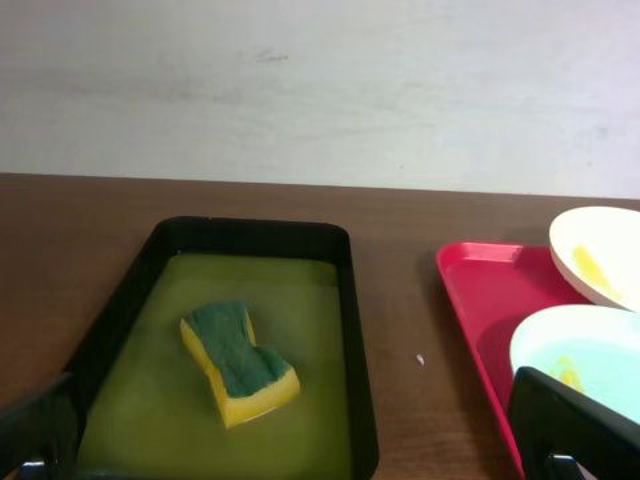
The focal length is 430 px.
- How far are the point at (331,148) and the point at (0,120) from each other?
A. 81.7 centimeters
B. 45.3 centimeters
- B
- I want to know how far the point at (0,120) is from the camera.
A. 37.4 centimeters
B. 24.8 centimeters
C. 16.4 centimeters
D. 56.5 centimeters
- D
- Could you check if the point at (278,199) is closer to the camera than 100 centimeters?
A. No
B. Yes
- B
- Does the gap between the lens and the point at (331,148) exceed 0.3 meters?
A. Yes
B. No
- A
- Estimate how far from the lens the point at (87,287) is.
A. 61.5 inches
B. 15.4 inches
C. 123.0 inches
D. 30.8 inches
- B
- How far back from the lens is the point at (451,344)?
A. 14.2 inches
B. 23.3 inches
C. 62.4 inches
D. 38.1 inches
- A
